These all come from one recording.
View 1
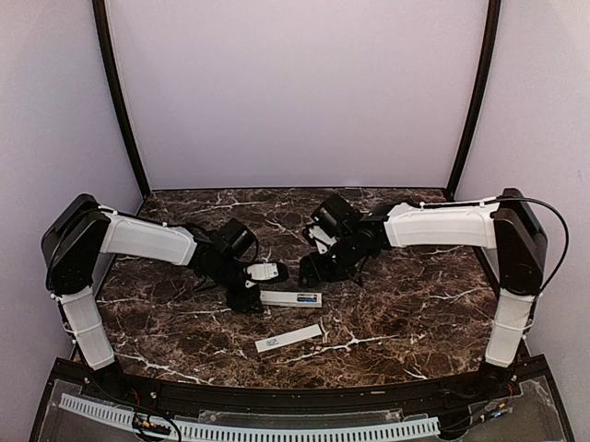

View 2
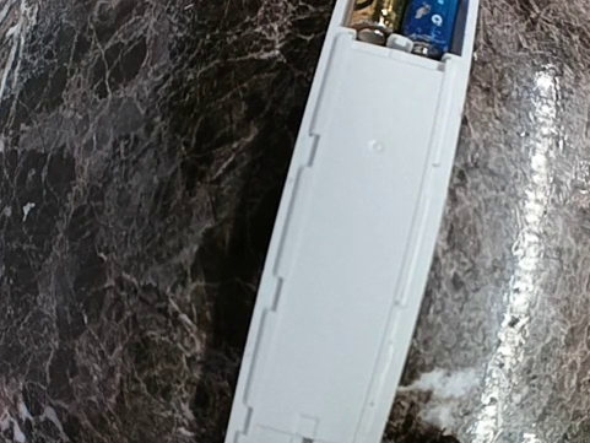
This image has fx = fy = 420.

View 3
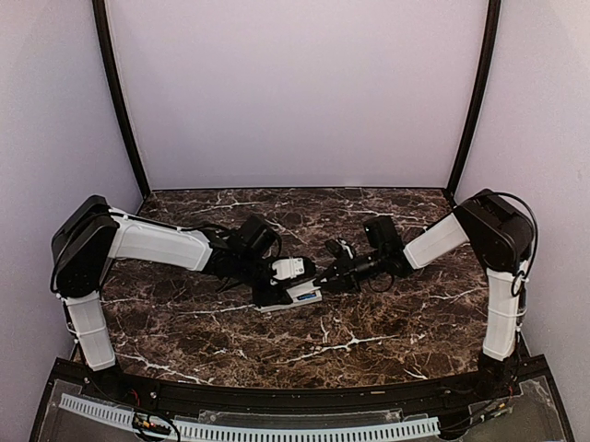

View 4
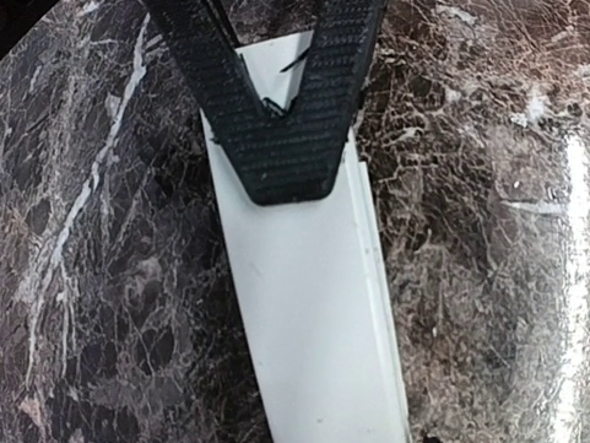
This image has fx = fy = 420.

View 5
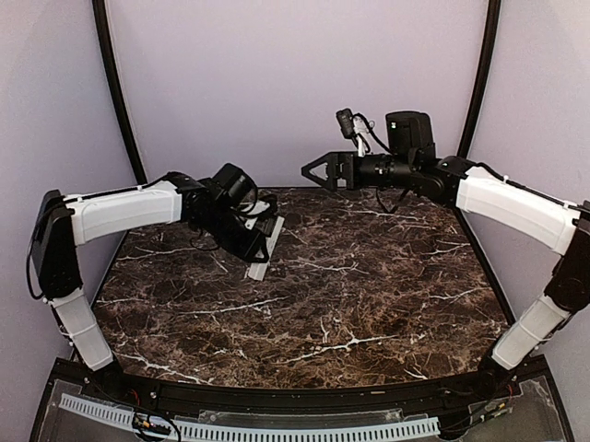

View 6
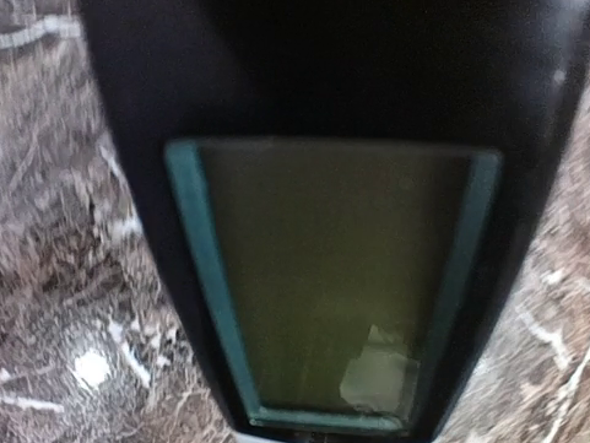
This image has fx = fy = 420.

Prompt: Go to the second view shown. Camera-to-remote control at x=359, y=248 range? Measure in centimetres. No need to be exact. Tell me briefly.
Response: Somewhere near 7 cm.

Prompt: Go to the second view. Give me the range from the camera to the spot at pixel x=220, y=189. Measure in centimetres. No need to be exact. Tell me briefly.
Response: It's roughly 10 cm from the lens.

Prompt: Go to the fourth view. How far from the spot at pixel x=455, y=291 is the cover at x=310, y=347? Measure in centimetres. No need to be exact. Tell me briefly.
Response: Somewhere around 6 cm.

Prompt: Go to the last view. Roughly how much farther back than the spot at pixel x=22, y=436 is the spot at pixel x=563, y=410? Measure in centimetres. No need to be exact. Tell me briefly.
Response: 5 cm farther.

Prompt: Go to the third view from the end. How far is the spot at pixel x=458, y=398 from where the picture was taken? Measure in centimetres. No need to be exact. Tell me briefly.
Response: I'd say 11 cm.

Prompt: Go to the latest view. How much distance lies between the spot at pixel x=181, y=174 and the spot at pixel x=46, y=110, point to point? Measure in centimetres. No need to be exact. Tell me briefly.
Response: I get 23 cm.

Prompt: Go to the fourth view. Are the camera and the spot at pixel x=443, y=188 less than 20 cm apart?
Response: Yes.

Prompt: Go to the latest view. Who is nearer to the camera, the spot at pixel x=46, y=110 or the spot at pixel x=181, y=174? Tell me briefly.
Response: The spot at pixel x=181, y=174 is in front.

